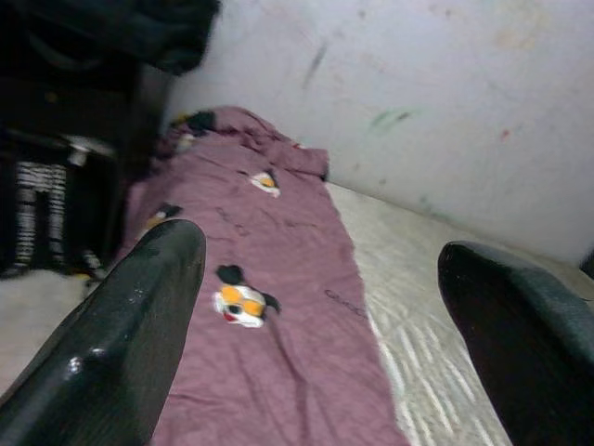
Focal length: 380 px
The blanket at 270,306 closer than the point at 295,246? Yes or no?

Yes

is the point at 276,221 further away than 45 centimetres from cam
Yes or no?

Yes

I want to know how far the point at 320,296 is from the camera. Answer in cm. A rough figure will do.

72 centimetres from the camera.

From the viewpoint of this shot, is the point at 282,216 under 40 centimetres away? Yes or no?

No

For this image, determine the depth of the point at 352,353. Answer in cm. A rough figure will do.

62 centimetres or so.

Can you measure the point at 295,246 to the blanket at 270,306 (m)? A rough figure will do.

Roughly 0.21 metres in a straight line.

